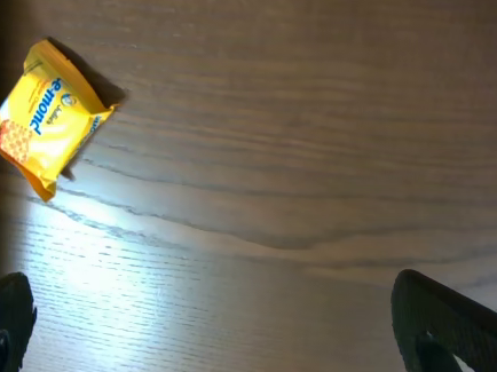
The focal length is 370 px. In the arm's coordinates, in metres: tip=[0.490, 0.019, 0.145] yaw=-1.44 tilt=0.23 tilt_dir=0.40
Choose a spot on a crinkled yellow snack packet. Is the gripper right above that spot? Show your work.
Crinkled yellow snack packet: pixel (53, 112)
Going straight down, the gripper lands at: (221, 169)
Gap right in the picture ~ -0.100 m
Gap up in the picture ~ 0.038 m
Picture right, in the arm's axes = (cos(yaw), sin(yaw)) = (cos(-1.44), sin(-1.44)) = (0.130, -0.991)
Picture up, in the arm's axes = (-sin(yaw), cos(yaw)) = (0.991, 0.130)
Move = gap right * picture right + gap up * picture up = -0.100 * (0.130, -0.991) + 0.038 * (0.991, 0.130) = (0.025, 0.104) m
Target = tip + move = (0.490, 0.019) + (0.025, 0.104) = (0.515, 0.123) m
Distance to move = sqrt(0.025**2 + 0.104**2) = 0.107 m
Lined up (within 0.02 m)? 0.107 >= 0.02, so no
